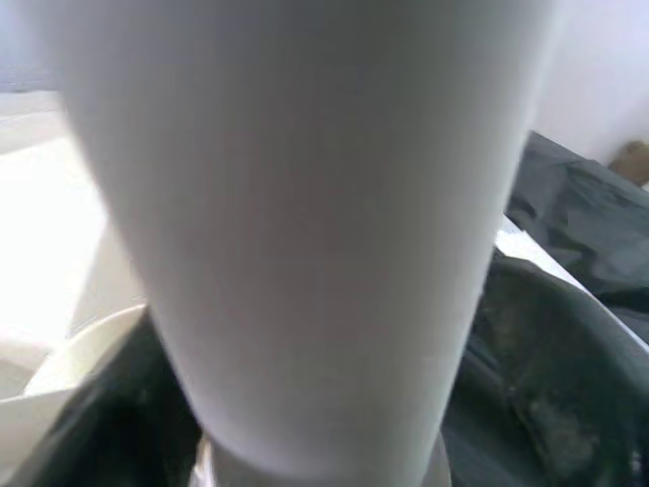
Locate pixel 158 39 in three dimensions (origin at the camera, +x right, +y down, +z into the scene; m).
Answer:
(-0.016, -0.019, 0.039)

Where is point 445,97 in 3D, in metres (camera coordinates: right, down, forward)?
(0.012, -0.014, 0.042)

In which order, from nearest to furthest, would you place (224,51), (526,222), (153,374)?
1. (224,51)
2. (153,374)
3. (526,222)

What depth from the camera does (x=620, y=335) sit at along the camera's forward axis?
6.1 centimetres

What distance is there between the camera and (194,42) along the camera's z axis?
0.038 metres

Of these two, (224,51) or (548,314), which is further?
(548,314)

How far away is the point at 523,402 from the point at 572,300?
0.060ft

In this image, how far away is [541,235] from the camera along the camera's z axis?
23.0cm

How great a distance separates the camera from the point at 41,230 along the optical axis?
0.740 feet

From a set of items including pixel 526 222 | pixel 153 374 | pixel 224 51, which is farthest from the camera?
pixel 526 222

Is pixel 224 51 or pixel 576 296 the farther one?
pixel 576 296

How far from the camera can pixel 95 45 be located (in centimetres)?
4.2

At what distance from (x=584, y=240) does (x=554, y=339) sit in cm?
19.2

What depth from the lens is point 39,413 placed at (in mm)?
80

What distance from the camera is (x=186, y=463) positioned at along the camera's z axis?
0.065 meters

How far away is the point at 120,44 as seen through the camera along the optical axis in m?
0.041

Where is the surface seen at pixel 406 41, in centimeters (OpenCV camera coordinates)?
(0.8, -1.8, 3.8)

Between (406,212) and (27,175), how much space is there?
0.938 feet

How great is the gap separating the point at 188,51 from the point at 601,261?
0.233 metres

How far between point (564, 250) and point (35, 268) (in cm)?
27.5

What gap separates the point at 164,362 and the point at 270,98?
4.2 cm

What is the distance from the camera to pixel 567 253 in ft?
0.713
